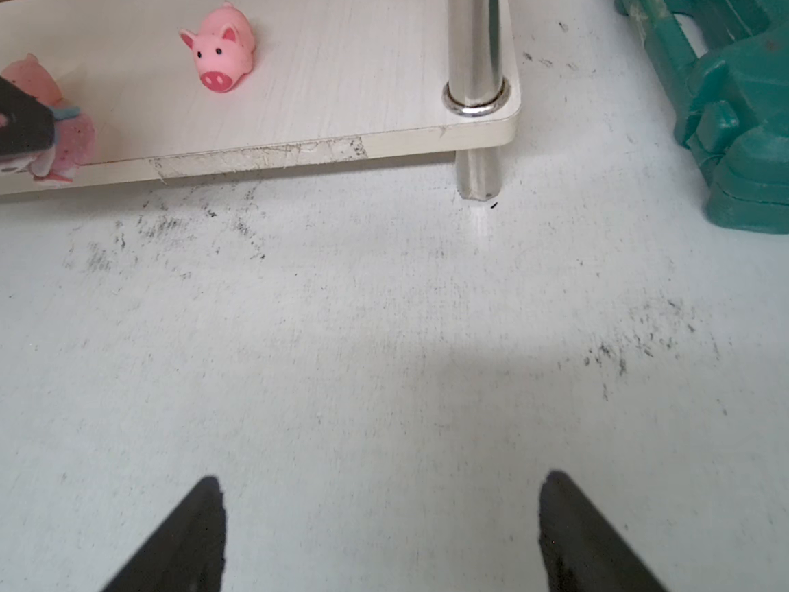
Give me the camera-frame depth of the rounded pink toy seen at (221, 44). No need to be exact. 25 cm
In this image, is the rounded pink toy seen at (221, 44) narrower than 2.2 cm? no
